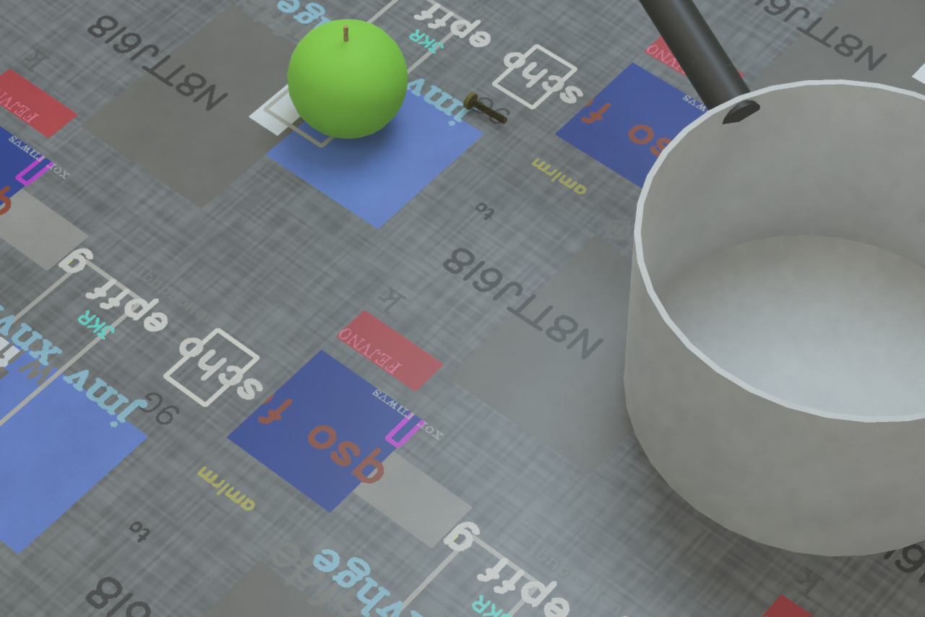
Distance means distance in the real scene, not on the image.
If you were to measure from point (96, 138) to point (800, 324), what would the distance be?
38.4 centimetres

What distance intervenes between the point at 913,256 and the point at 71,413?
0.43 metres

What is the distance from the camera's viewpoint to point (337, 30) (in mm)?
1235

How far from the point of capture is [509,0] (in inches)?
52.37

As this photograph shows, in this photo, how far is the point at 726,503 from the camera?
110.5 centimetres

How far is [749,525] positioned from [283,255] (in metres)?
0.28

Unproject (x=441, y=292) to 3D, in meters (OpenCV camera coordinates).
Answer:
(-0.010, -0.008, 1.204)

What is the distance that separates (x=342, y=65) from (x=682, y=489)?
0.936 ft

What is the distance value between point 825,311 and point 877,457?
16.5 centimetres

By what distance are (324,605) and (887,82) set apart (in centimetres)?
44.4

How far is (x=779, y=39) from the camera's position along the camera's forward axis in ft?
4.31

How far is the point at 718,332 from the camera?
1186 mm

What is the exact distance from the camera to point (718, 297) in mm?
1200

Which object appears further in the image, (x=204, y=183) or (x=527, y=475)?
(x=204, y=183)

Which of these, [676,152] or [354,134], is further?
[354,134]

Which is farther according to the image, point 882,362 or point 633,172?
point 633,172

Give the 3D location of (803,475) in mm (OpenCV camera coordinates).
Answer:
(152, 75, 1061)

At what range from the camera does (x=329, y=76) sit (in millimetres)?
1223

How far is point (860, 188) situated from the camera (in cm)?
119.3

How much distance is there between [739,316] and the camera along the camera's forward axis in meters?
1.19

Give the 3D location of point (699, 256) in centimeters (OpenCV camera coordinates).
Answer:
(12.1, -2.6, 121.0)
